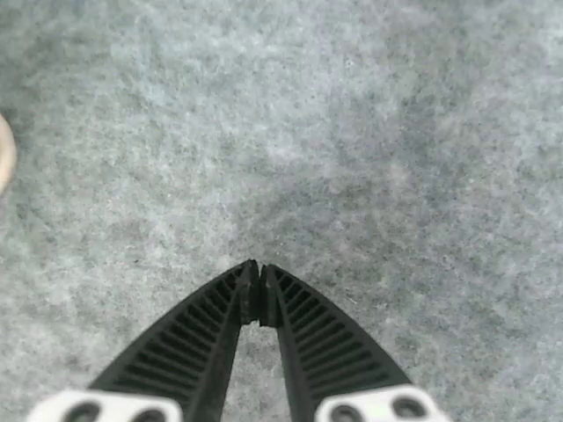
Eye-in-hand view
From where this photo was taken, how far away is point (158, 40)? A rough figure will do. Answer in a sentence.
From the lens, point (158, 40) is about 5 in away.
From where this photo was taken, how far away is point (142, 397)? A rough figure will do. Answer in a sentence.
From the lens, point (142, 397) is about 3 in away.
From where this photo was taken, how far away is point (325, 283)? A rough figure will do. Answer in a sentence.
From the lens, point (325, 283) is about 6 in away.
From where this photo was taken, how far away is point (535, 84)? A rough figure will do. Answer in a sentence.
From the lens, point (535, 84) is about 5 in away.
